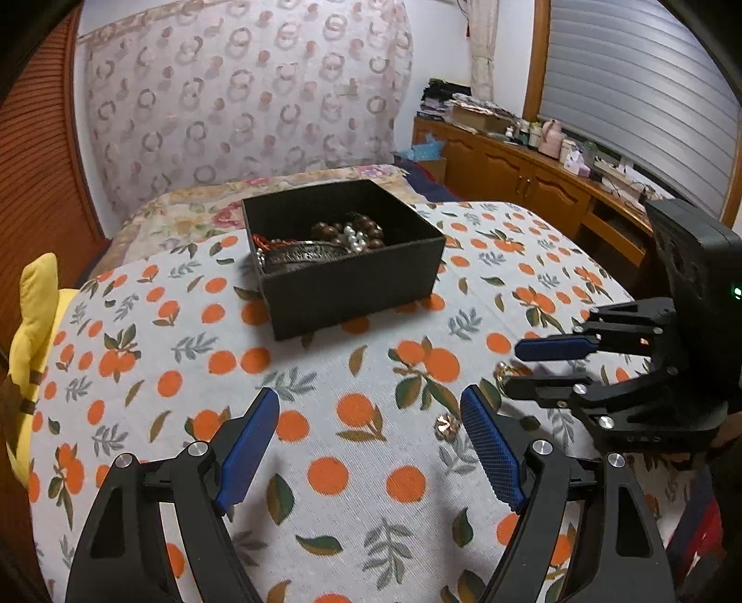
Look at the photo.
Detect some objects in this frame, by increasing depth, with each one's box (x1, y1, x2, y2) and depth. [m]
silver bracelet: [260, 241, 349, 274], 0.154 m
black open box: [243, 180, 445, 340], 0.170 m
wooden cabinet: [516, 167, 590, 238], 1.137 m
pink bottle: [538, 120, 565, 160], 1.144 m
wooden cabinet: [478, 147, 532, 204], 1.329 m
cardboard box: [451, 105, 513, 134], 1.342 m
blue plastic bag: [397, 133, 445, 161], 1.653 m
cardboard box: [417, 158, 446, 184], 1.685 m

